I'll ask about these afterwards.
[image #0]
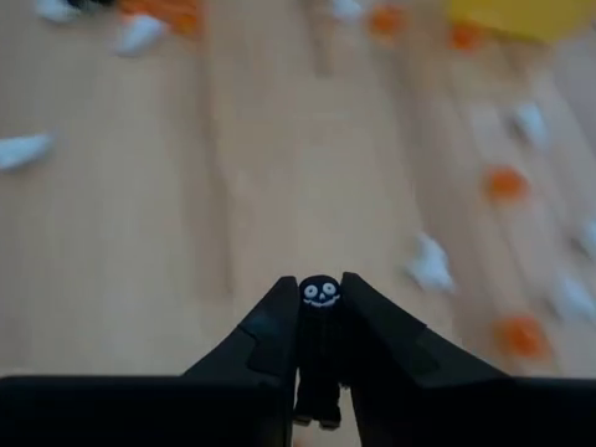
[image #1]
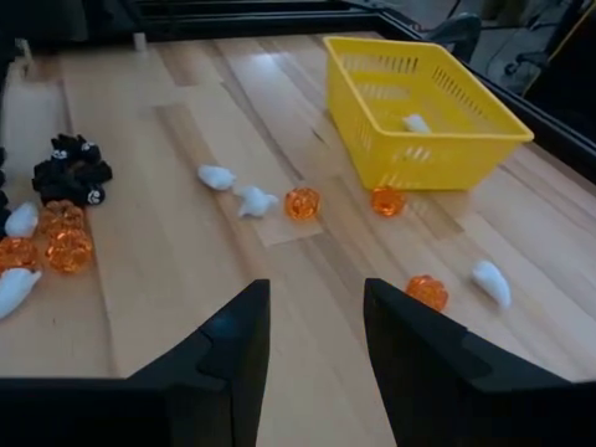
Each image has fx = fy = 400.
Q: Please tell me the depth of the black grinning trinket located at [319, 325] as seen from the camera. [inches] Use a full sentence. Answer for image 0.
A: The camera sees the black grinning trinket located at [319, 325] at a depth of 3.7 in.
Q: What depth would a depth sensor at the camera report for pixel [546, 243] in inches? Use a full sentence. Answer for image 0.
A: Looking through the camera, pixel [546, 243] is about 9.7 in away.
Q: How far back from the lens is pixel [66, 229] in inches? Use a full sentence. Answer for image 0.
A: Pixel [66, 229] lies at roughly 7.7 in from the camera.
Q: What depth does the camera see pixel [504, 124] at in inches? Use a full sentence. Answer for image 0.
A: Seen from the camera, pixel [504, 124] lies at a depth of 11.0 in.
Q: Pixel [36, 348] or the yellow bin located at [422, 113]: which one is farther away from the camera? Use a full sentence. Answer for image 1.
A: Between pixel [36, 348] and the yellow bin located at [422, 113], the greater distance from the camera belongs to the yellow bin located at [422, 113].
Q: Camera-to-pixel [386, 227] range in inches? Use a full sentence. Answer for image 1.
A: The distance between the lens and pixel [386, 227] is 10.8 in.
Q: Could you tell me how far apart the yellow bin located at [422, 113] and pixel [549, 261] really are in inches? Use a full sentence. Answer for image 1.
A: A straight line from the yellow bin located at [422, 113] to pixel [549, 261] would be 6.8 in long.
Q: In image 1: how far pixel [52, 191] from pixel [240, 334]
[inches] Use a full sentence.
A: The segment joining pixel [52, 191] and pixel [240, 334] has a length of 8.4 in.
